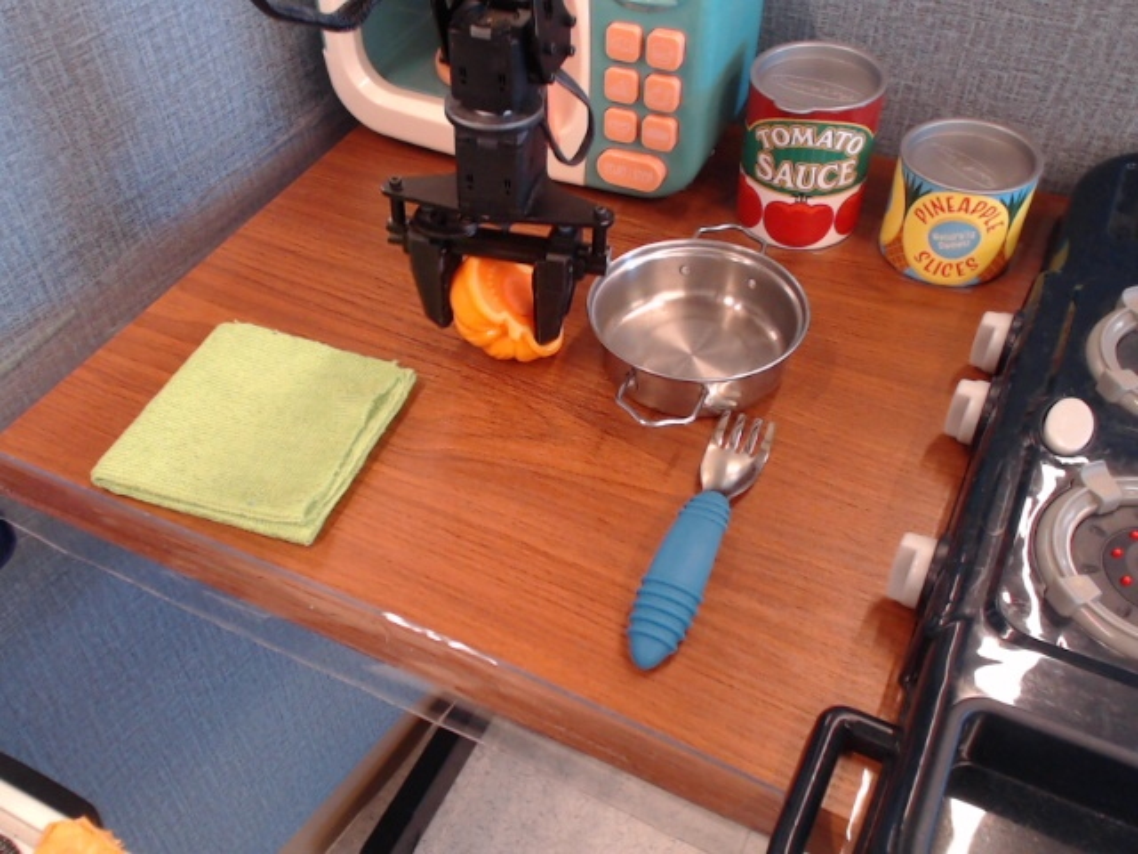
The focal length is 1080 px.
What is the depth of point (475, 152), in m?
0.440
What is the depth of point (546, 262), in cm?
46.4
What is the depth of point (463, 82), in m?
0.421
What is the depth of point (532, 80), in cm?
42.5
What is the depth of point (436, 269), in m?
0.481
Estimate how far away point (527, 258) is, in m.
0.477
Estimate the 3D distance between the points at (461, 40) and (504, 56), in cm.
1.8
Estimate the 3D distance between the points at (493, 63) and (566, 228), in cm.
8.4
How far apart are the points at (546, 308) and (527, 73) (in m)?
0.104
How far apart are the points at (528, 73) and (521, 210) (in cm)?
5.8
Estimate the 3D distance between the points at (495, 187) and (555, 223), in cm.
2.9
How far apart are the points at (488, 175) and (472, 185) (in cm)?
0.9
